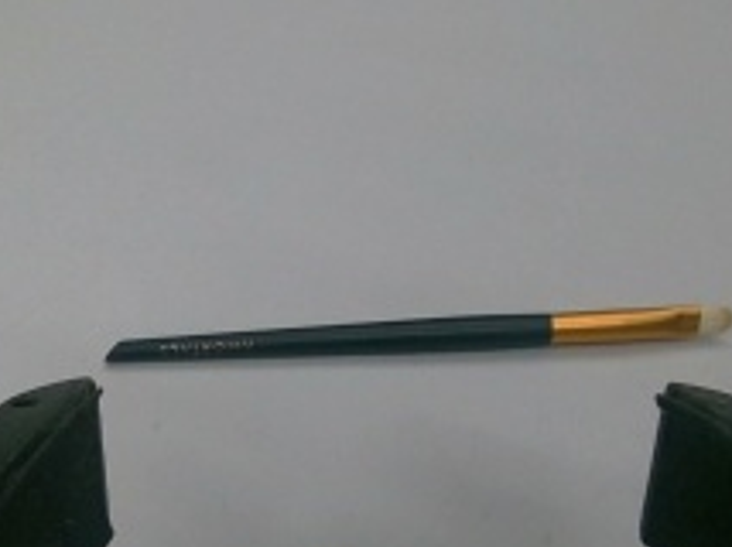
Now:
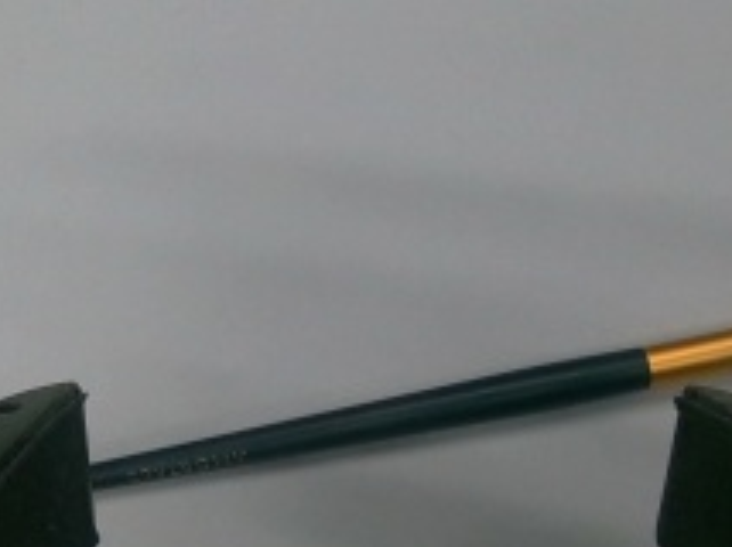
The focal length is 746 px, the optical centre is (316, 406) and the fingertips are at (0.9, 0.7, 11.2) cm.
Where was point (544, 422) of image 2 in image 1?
[474, 357]
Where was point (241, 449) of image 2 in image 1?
[250, 340]
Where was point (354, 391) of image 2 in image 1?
[334, 310]
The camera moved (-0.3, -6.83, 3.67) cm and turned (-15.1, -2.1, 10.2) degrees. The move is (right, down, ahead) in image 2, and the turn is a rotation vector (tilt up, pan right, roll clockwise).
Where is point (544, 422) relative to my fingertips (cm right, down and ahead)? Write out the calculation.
In image 1: (474, 357)
Lens distortion: small
Corrected for the turn = (474, 357) rotated by (15.1, 2.1, -10.2) degrees = (483, 118)
Shift in y = 118 - 422 = -304 px
Pixels from centre = 118 - 406 = -288 px
Depth = (focal length * move down - pixels from centre * move ahead) / shift = (746 * (-6.83) - (-288) * 3.67) / (-304) = (-5095.18 - (-1056.96)) / (-304) = -4038.22 / (-304) = 13.3 cm
Right of the camera = (x - centre x) * depth / focal length = (544 - 316) * 13.3 / 746 = 4.1 cm
Down from the camera = (y - centre y) * depth / focal length = (422 - 406) * 13.3 / 746 = 0.3 cm
Offset = (right, down, depth) - fingertips = (4.1, 0.3, 13.3) - (0.9, 0.7, 11.2) = (3.2, -0.4, 2.1) cm
If I closed now, would that point be between the fingertips? no
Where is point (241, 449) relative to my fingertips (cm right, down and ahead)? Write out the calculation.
In image 1: (250, 340)
Lens distortion: small
Corrected for the turn = (250, 340) rotated by (15.1, 2.1, -10.2) degrees = (245, 145)
Shift in y = 145 - 449 = -304 px
Pixels from centre = 145 - 406 = -261 px
Depth = (focal length * move down - pixels from centre * move ahead) / shift = (746 * (-6.83) - (-261) * 3.67) / (-304) = (-5095.18 - (-957.87)) / (-304) = -4137.31 / (-304) = 13.6 cm
Right of the camera = (x - centre x) * depth / focal length = (241 - 316) * 13.6 / 746 = -1.4 cm
Down from the camera = (y - centre y) * depth / focal length = (449 - 406) * 13.6 / 746 = 0.8 cm
Offset = (right, down, depth) - fingertips = (-1.4, 0.8, 13.6) - (0.9, 0.7, 11.2) = (-2.3, 0.1, 2.4) cm
If I closed now, would that point be between the fingertips? no
